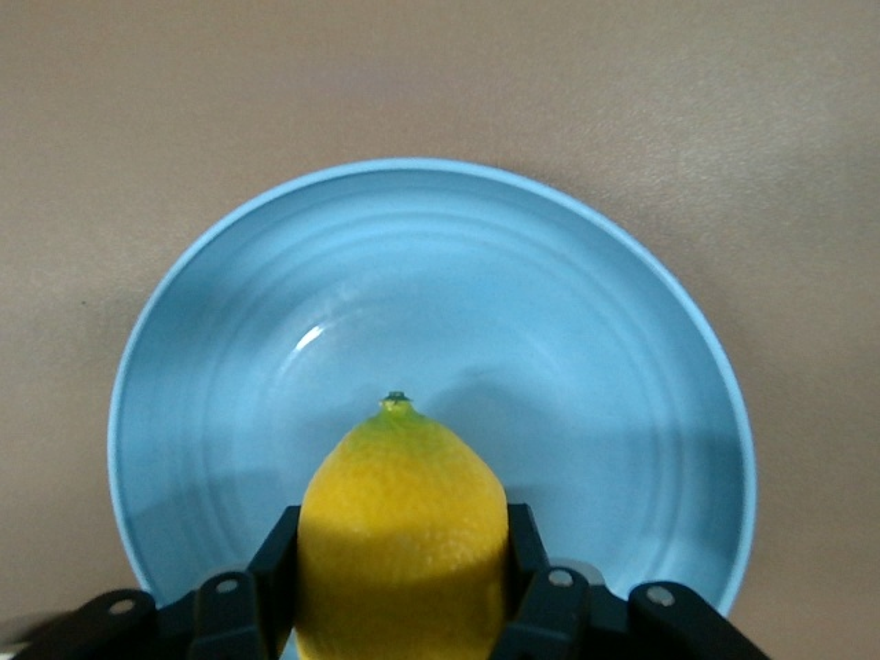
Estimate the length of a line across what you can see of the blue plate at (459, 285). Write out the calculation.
Physical size ~ 18.4 cm
Opposite edges: (117, 377), (738, 389)
Size in the image = sqrt((738 - 117)**2 + (389 - 377)**2) = 621 px
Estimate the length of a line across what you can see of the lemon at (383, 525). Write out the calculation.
Physical size ~ 5.2 cm
Opposite edges: (299, 525), (506, 525)
Size in the image = 506 - 299 = 207 px
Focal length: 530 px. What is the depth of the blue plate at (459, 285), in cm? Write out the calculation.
Depth = focal length * physical size / size in the image = 530 * 18.4 / 621 = 15.7 cm
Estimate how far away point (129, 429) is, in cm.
17.2
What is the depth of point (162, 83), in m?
0.179
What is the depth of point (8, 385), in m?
0.206
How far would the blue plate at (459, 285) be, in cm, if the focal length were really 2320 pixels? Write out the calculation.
Depth = focal length * physical size / size in the image = 2320 * 18.4 / 621 = 68.7 cm
